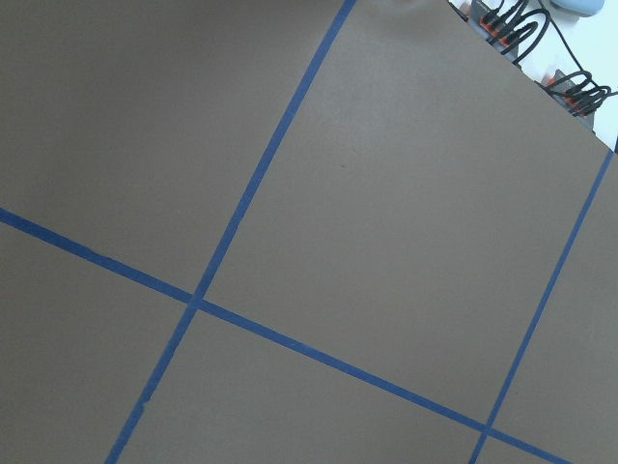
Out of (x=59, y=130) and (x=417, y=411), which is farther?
(x=417, y=411)

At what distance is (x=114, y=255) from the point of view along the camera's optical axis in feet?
1.291

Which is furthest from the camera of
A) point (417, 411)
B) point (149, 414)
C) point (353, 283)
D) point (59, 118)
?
point (417, 411)

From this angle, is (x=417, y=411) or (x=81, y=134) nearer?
(x=81, y=134)

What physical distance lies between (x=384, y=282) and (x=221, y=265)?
7.01 inches

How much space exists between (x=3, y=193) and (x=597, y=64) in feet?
2.710

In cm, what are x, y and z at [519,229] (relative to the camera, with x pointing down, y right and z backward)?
(-0.6, 25.7, -54.8)

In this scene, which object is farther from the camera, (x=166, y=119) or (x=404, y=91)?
(x=404, y=91)

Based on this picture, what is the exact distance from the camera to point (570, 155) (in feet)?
1.865

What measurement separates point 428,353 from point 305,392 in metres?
0.151

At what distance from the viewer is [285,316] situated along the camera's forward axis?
17.77 inches

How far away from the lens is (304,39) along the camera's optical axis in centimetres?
44.0

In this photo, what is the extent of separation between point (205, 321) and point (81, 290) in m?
0.110

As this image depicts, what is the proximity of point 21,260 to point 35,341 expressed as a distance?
69 mm

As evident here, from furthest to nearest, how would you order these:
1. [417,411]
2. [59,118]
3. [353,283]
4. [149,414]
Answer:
[417,411], [353,283], [149,414], [59,118]

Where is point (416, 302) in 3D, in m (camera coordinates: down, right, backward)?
(0.076, 0.120, -0.504)

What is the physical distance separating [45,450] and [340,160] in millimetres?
375

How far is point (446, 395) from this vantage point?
0.526 metres

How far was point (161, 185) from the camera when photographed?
40.3cm

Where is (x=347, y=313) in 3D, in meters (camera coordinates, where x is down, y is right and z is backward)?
(0.083, 0.040, -0.475)

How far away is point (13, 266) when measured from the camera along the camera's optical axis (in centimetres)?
36.7

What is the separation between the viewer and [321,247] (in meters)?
0.460

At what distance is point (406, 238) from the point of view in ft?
1.622
